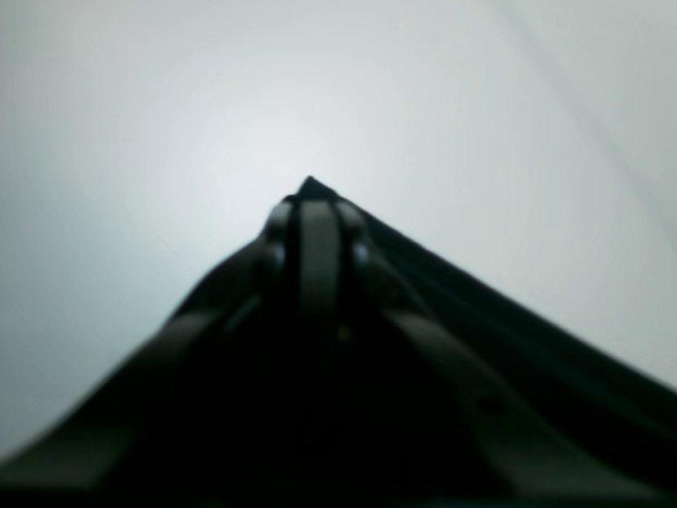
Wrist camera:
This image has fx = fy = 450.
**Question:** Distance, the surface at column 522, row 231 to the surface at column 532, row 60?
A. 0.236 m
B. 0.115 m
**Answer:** B

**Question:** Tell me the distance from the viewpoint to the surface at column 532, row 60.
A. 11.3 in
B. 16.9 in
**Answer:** A

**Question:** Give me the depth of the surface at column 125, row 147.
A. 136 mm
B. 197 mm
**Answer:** B

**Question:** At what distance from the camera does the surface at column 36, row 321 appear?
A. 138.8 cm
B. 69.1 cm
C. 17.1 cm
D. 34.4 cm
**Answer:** C

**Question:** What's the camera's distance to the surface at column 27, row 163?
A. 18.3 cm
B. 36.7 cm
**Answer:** A

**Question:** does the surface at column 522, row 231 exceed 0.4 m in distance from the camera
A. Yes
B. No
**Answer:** B

